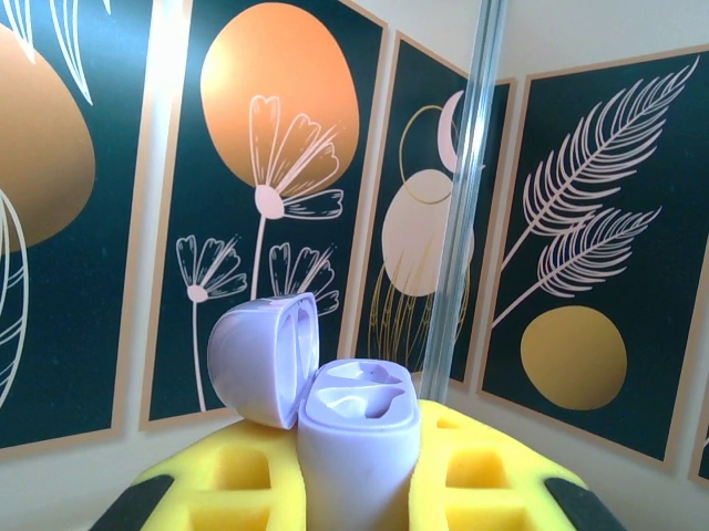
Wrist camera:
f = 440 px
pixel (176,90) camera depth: 51 centimeters.
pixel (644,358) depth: 67 centimeters.
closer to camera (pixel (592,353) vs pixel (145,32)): Pixel (145,32).
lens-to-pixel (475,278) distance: 89 centimeters.
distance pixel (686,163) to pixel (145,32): 75 centimeters.
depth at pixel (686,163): 65 centimeters.
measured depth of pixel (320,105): 66 centimeters.
